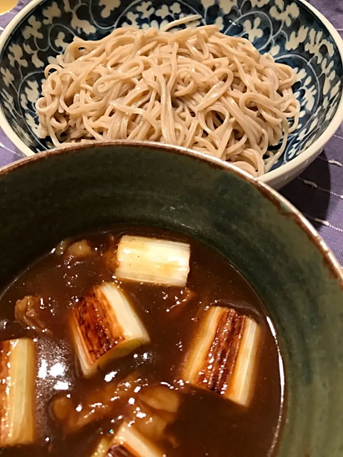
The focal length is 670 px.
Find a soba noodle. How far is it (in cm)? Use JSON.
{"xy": [171, 94], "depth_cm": 41.8}
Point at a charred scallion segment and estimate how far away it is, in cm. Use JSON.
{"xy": [224, 354], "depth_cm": 27.6}
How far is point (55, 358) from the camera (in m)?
0.282
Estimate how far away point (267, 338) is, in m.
0.288
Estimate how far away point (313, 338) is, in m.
0.264
